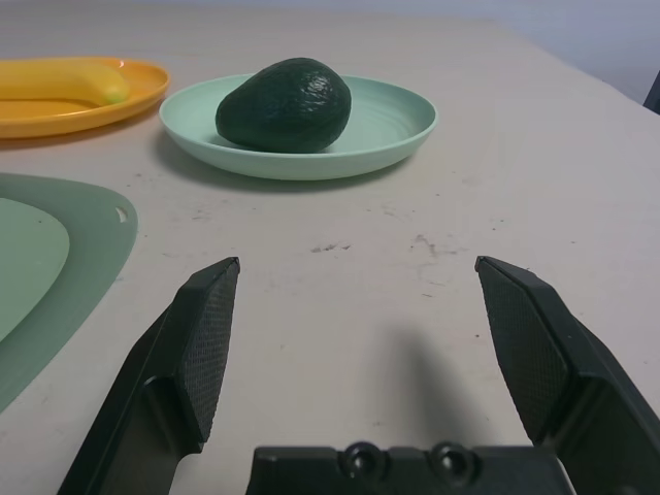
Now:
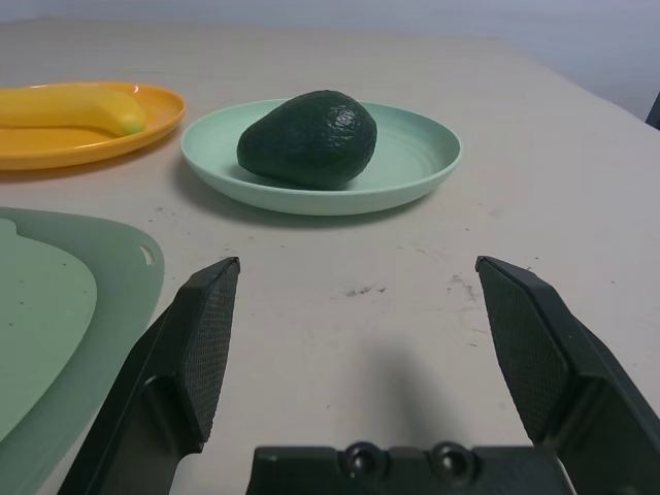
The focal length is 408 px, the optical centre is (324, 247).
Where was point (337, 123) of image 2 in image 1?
[310, 88]
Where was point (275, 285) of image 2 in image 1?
[244, 242]
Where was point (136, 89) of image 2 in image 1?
[122, 63]
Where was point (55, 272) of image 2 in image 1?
[30, 229]
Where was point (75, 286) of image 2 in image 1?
[49, 240]
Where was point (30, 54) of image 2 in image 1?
[19, 31]
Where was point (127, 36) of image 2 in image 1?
[118, 15]
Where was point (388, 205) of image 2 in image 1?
[360, 170]
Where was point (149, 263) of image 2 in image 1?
[122, 221]
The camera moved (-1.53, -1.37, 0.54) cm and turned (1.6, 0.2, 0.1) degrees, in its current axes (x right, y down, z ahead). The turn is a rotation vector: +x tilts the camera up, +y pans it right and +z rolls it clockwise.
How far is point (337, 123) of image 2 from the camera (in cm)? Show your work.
Match in image 1: (310, 88)
Lens distortion: small
Corrected for the turn = (310, 88) rotated by (-1.6, -0.2, -0.1) degrees = (308, 101)
Disparity in x = 308 - 337 = -29 px
Pixels from centre = 308 - 324 = -16 px
Depth = (focal length * move right - pixels from centre * move ahead) / disparity = (408 * (-1.53) - (-16) * 0.54) / (-29) = (-624.24 - (-8.64)) / (-29) = -615.6 / (-29) = 21.2 cm
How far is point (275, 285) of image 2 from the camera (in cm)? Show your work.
Match in image 1: (244, 242)
Lens distortion: small
Corrected for the turn = (244, 242) rotated by (-1.6, -0.2, -0.1) degrees = (243, 254)
Disparity in x = 243 - 275 = -32 px
Pixels from centre = 243 - 324 = -81 px
Depth = (focal length * move right - pixels from centre * move ahead) / disparity = (408 * (-1.53) - (-81) * 0.54) / (-32) = (-624.24 - (-43.74)) / (-32) = -580.5 / (-32) = 18.1 cm
